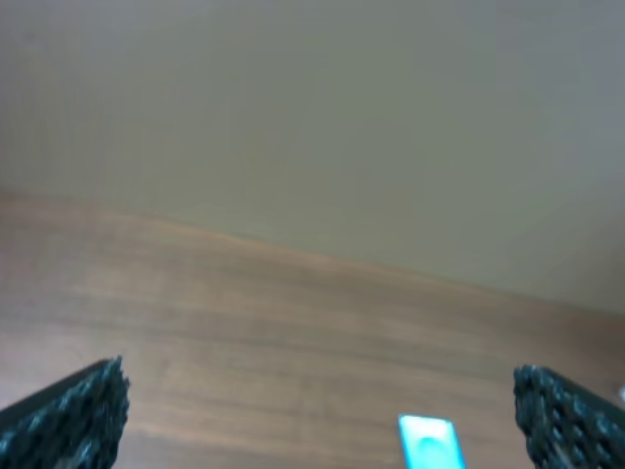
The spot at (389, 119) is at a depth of 63.4cm.
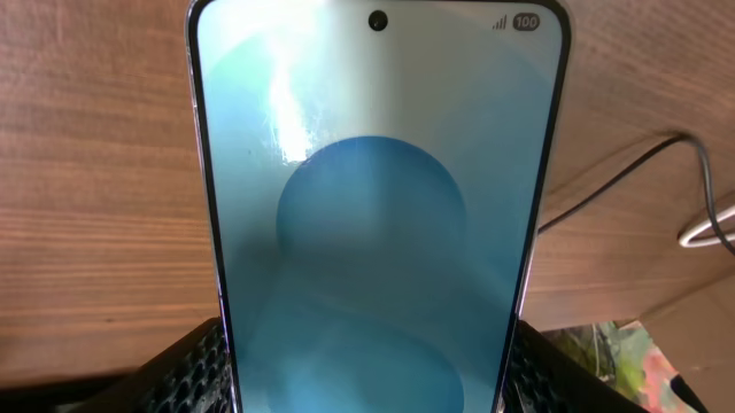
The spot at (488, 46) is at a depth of 6.6cm.
